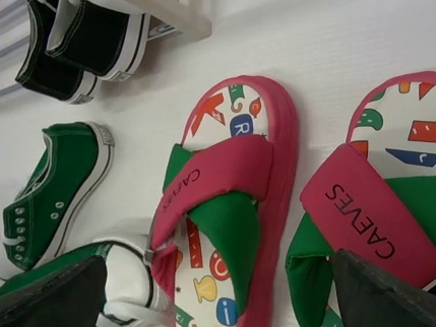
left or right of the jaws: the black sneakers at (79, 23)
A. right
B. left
B
